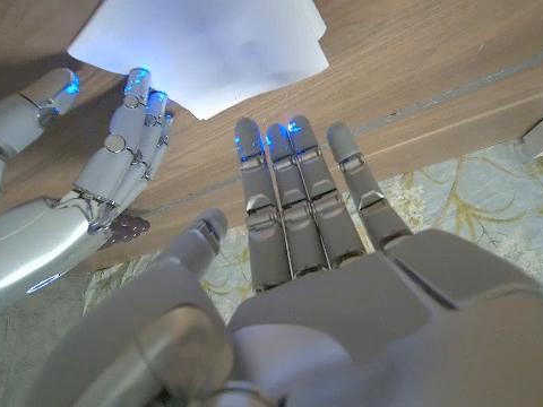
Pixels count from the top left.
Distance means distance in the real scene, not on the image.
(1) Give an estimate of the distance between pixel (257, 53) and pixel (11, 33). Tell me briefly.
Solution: It's about 14.8 cm.
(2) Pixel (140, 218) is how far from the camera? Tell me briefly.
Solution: About 46.0 cm from the camera.
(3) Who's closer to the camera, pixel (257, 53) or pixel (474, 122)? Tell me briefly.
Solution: Going with pixel (257, 53).
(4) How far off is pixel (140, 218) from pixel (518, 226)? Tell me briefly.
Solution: roughly 69.3 cm
